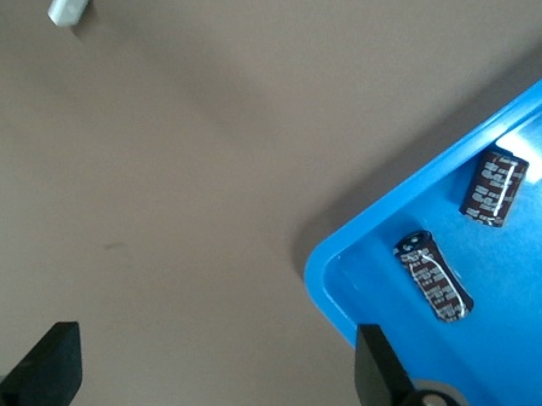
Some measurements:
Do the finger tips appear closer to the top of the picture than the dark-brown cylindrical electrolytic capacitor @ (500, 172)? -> Nope.
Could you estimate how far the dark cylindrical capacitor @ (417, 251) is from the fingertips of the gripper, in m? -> 0.198
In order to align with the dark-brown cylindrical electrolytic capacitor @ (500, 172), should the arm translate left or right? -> right
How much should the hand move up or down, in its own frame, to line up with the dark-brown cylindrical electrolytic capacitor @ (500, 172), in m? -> 0.050 up
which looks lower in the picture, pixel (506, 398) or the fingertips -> Pixel (506, 398).
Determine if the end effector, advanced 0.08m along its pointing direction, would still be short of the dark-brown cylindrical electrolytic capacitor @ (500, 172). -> Yep.
